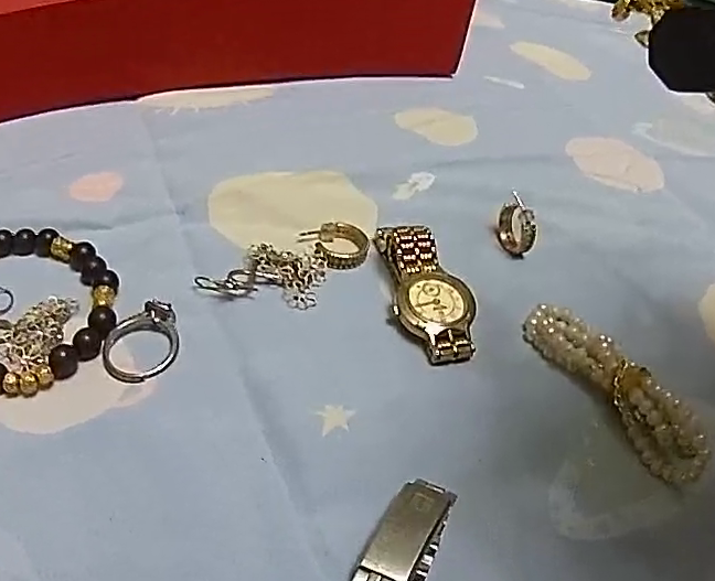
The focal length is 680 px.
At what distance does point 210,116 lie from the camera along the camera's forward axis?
0.267 metres

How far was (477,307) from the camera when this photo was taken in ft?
0.655

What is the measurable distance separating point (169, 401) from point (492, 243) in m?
0.118

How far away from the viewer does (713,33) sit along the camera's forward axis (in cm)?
11.6

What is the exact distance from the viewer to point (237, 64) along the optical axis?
0.285 meters

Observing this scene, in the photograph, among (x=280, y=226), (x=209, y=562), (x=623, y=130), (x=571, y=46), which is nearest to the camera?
(x=209, y=562)

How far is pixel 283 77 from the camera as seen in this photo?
0.297m

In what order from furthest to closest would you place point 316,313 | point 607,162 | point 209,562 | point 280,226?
point 607,162 > point 280,226 > point 316,313 > point 209,562

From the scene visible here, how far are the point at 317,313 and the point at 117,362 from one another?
0.182 ft

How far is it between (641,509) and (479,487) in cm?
4.3

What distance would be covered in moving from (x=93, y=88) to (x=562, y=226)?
0.195 metres

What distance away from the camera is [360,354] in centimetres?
17.9

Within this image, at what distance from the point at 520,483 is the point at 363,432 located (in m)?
0.039

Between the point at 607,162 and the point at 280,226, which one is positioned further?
the point at 607,162

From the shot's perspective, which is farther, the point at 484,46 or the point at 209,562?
the point at 484,46

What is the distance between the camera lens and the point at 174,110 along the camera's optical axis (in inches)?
10.58

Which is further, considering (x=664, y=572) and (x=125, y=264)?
(x=125, y=264)

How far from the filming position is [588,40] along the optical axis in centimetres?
41.9

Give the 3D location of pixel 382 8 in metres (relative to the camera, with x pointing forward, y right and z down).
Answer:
(0.288, 0.010, -0.127)

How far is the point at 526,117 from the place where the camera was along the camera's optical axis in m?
0.304

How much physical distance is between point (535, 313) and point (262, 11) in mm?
172

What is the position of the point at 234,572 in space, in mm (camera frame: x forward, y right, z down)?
(129, -26, 56)

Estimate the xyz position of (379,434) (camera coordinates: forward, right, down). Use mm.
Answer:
(160, 5, 34)
